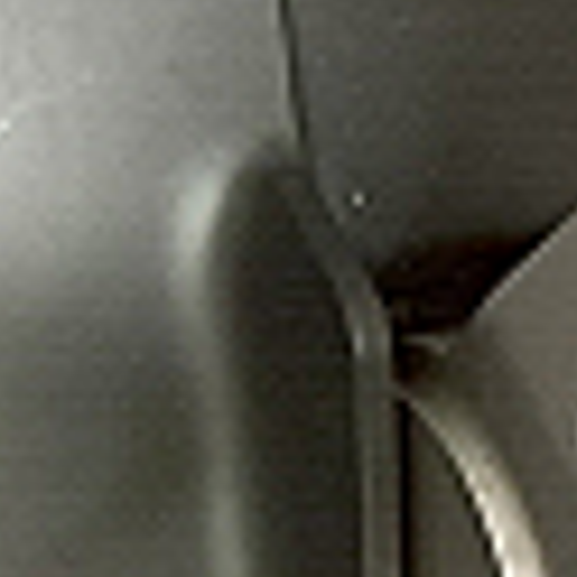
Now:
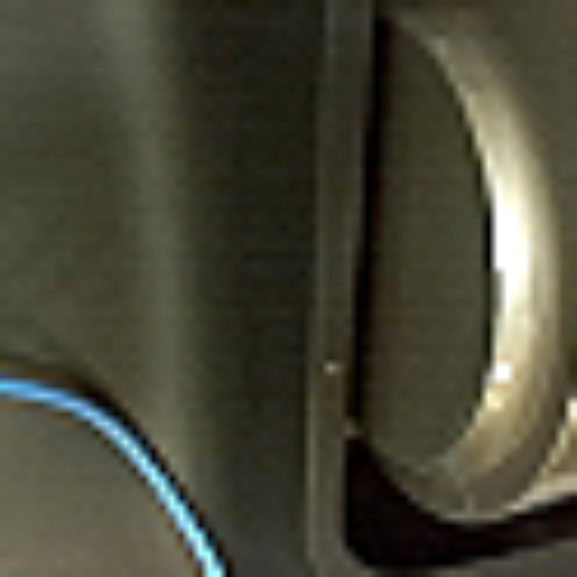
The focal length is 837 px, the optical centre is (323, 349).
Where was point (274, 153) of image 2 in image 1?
[327, 509]
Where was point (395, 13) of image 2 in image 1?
[412, 402]
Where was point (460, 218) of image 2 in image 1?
[478, 573]
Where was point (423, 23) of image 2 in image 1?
[436, 418]
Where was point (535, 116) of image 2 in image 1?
[525, 503]
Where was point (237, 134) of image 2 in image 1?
[296, 493]
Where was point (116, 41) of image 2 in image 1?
[199, 428]
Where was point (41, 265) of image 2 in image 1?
out of view
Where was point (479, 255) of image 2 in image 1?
out of view
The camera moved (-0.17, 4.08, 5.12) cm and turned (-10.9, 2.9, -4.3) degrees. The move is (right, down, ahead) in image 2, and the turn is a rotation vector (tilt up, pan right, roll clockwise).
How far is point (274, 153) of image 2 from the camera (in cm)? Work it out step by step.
Match in image 1: (327, 509)
Lens distortion: small
Corrected for the turn = (327, 509) rotated by (10.9, -2.9, 4.3) degrees = (279, 346)
Shift in y = 346 − 153 = 193 px
Pixels from centre = 346 − 349 = -3 px
Depth = (focal length × move down − pixels from centre × move ahead) / shift = (837 × 4.08 − (-3) × 5.12) / 193 = (3414.96 − (-15.36)) / 193 = 3430.32 / 193 = 17.8 cm
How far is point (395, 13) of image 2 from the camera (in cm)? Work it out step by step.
Match in image 1: (412, 402)
Lens distortion: small
Corrected for the turn = (412, 402) rotated by (10.9, -2.9, 4.3) degrees = (371, 247)
Shift in y = 247 − 13 = 234 px
Pixels from centre = 247 − 349 = -102 px
Depth = (focal length × move down − pixels from centre × move ahead) / shift = (837 × 4.08 − (-102) × 5.12) / 234 = (3414.96 − (-522.24)) / 234 = 3937.2 / 234 = 16.8 cm
